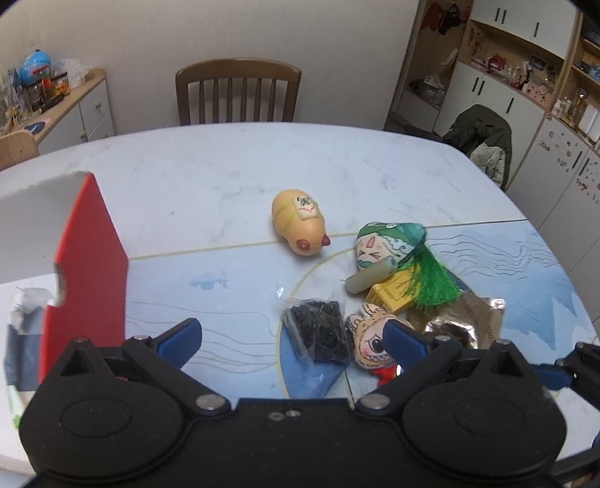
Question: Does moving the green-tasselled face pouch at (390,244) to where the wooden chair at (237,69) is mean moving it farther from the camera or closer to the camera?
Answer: farther

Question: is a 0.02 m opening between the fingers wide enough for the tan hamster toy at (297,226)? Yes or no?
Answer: no

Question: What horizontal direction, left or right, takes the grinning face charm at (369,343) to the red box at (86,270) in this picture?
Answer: left

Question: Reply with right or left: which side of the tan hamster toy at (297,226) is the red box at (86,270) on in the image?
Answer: left

